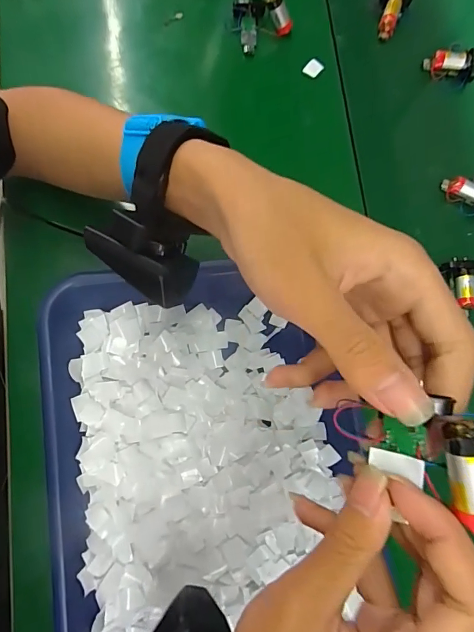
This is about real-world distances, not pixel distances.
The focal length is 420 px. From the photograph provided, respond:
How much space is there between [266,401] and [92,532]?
172 mm

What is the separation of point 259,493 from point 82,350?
188 millimetres

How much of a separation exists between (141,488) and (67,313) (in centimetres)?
15.5

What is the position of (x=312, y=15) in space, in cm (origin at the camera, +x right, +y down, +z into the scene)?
(7.8, -31.5, 46.1)

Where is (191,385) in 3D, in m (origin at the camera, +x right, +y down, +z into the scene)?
(-0.039, 0.059, 0.352)

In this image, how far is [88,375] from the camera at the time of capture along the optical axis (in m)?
0.337

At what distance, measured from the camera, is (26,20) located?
0.420 m

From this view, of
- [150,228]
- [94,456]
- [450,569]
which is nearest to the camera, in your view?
[450,569]

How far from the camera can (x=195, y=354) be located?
1.186 ft

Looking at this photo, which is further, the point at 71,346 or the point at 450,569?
the point at 71,346

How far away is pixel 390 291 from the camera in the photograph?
17.7 cm

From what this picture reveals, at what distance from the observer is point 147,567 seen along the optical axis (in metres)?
0.318

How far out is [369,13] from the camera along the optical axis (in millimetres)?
480

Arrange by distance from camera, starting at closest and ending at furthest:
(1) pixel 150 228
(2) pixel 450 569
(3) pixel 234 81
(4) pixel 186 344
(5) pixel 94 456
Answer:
(2) pixel 450 569 → (1) pixel 150 228 → (5) pixel 94 456 → (4) pixel 186 344 → (3) pixel 234 81

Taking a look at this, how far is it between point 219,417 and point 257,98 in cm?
32.7

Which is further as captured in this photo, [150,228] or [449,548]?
[150,228]

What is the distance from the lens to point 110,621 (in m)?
0.307

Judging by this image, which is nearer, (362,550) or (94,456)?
(362,550)

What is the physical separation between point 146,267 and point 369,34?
16.32 inches

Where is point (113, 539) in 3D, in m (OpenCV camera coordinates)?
(-0.096, 0.175, 0.315)

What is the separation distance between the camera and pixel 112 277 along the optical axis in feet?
1.117

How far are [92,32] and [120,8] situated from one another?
40 millimetres

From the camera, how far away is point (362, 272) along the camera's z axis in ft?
0.572
